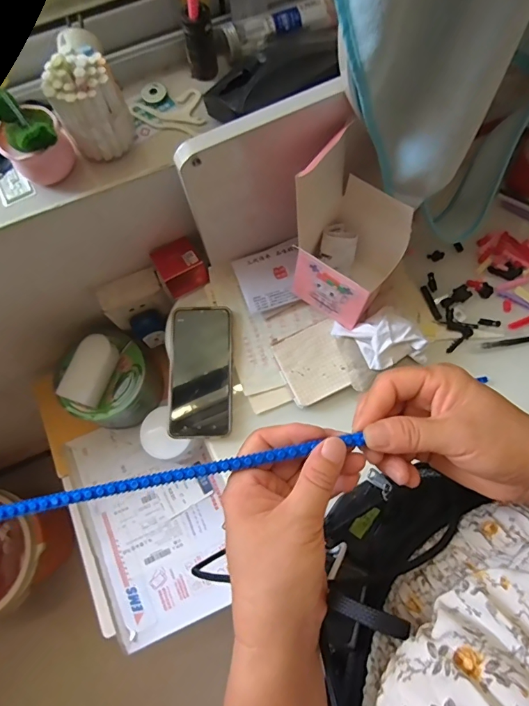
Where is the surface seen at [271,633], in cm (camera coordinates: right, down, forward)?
(0.4, 14.1, 21.0)

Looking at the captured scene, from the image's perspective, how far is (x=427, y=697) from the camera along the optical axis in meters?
0.165

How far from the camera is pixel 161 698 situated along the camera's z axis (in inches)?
50.17

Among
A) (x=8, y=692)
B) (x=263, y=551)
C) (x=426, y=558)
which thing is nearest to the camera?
(x=263, y=551)

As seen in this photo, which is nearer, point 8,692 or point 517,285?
point 517,285

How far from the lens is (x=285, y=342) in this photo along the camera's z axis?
52.4 cm

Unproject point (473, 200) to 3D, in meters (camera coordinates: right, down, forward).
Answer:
(0.241, -0.175, 0.480)

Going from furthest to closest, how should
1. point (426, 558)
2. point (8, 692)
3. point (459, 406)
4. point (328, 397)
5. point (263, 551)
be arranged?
point (8, 692) > point (328, 397) > point (426, 558) > point (459, 406) > point (263, 551)

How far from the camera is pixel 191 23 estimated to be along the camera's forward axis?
394 mm

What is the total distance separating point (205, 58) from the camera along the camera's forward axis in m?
0.426

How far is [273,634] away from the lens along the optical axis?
0.210 m

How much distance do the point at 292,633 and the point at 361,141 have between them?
0.414 metres

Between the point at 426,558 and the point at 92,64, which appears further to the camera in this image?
the point at 92,64

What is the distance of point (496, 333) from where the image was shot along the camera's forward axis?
528 millimetres

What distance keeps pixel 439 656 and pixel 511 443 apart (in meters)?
0.118

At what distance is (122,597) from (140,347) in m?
0.370

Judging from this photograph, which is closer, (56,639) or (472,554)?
(472,554)

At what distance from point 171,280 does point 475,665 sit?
1.540 ft

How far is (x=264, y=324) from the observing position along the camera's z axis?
1.784ft

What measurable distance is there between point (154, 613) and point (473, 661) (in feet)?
1.854

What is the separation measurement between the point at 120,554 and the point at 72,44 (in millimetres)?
634

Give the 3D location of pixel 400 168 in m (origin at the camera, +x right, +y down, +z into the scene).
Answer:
(0.134, -0.183, 0.412)

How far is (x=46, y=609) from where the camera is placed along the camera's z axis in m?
1.173
